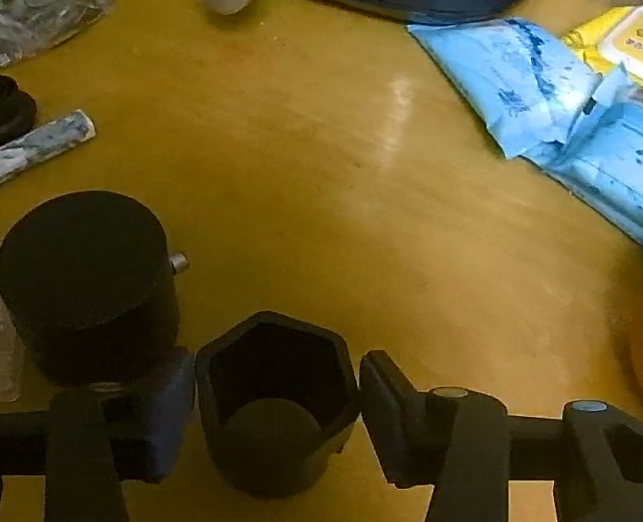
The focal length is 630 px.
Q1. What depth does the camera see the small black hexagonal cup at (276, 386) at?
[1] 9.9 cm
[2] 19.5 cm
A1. 2

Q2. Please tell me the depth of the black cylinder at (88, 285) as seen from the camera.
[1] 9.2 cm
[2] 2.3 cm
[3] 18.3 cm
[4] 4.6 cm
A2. 3

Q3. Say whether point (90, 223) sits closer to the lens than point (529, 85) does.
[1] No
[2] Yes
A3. 2

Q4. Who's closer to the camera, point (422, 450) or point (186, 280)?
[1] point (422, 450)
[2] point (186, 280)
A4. 1

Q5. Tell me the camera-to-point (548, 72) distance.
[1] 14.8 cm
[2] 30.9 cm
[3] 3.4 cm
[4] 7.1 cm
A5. 2

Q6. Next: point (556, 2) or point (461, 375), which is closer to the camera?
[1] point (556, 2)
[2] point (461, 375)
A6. 2

